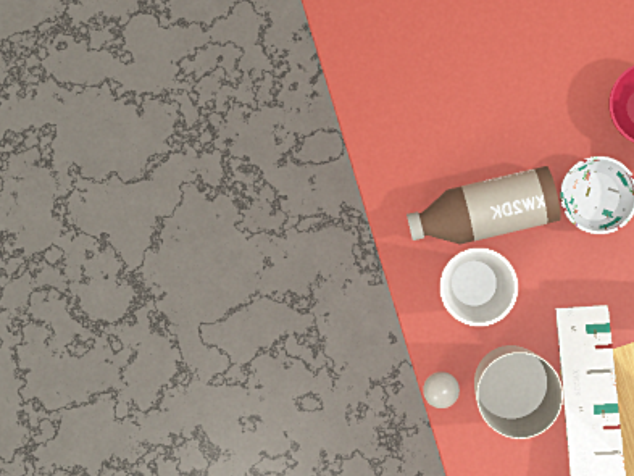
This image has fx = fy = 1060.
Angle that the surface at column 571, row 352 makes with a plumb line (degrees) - 80 degrees
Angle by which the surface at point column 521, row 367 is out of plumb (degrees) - 90 degrees
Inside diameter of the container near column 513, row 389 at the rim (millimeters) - 86 millimeters
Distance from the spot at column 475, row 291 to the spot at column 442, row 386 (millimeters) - 113 millimeters
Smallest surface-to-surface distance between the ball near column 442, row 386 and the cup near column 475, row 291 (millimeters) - 71 millimeters
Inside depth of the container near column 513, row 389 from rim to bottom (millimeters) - 97 millimeters
